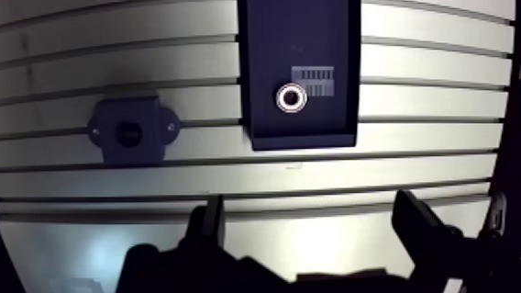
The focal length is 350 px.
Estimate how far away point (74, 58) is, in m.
0.379
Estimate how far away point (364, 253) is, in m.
0.494
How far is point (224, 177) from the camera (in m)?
0.449
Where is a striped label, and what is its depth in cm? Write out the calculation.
Pixel: (314, 77)
Edge pixels: (293, 81), (333, 81)
Apparent size = 333 − 293 = 40 px
Real size ≈ 4.7 cm
Depth = focal length × real size / apparent size = 350 × 4.7 / 40 = 41.1 cm
